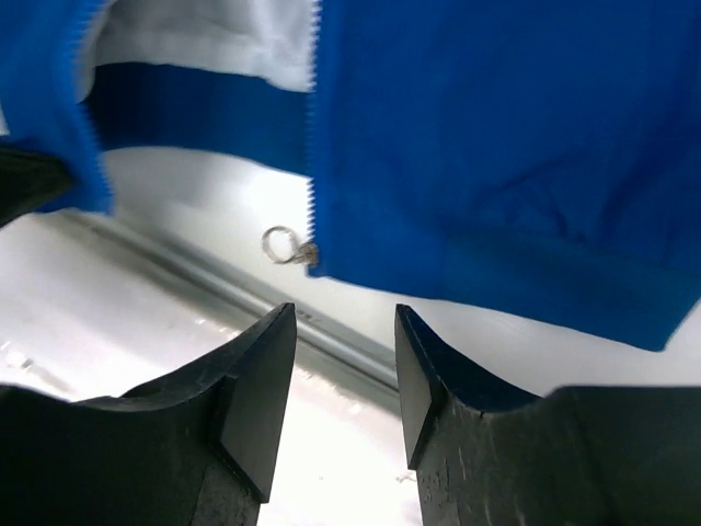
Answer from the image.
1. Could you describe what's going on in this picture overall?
A blue garment with an open zipper lies spread over a pale surface, with a metal ring hanging at the bottom of one zipper edge. Two dark gripper fingers reach in from the bottom, and another dark object touches the fabric at the left. A metallic strip runs diagonally across the surface below the cloth.
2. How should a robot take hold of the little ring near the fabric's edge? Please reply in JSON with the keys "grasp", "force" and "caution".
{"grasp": "pinch the ring between the two fingertips", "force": "gentle but firm", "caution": "avoid catching the nearby fabric or tugging hard on the zipper"}
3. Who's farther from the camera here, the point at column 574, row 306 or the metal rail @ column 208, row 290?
The metal rail @ column 208, row 290 is further away.
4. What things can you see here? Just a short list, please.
Blue garment, zipper, metal ring, gripper fingers, metallic strip, pale surface
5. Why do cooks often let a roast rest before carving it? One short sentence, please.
Resting helps the meat hold on to its juices when it's cut.
